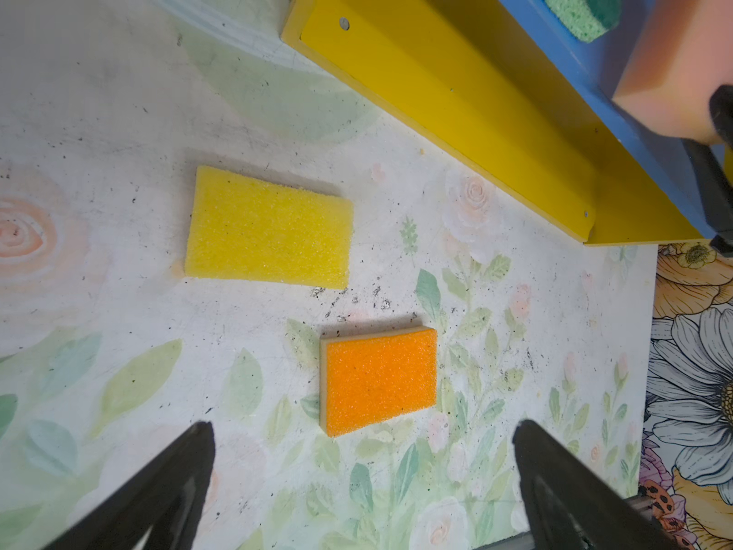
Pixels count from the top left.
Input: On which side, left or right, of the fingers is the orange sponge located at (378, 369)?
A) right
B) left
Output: A)
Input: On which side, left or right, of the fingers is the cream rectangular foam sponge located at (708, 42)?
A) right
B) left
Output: A)
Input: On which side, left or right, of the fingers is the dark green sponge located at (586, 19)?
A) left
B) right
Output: B)
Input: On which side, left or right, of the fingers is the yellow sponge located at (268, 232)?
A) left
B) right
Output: A)
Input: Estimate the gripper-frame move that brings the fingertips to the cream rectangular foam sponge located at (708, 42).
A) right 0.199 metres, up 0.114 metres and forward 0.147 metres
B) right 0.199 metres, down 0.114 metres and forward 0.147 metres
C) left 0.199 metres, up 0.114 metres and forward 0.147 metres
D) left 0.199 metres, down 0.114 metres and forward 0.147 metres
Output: A)
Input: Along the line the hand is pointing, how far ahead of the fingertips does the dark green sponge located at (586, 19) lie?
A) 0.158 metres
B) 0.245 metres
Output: A)
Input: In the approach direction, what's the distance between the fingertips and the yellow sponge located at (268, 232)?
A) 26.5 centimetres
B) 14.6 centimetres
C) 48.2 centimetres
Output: B)
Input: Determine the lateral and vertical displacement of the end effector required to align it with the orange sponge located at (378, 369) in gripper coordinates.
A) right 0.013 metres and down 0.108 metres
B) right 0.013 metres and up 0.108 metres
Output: A)
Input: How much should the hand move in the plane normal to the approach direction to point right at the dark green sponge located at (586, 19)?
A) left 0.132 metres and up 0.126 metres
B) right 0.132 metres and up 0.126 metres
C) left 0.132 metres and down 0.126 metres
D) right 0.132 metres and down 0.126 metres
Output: B)
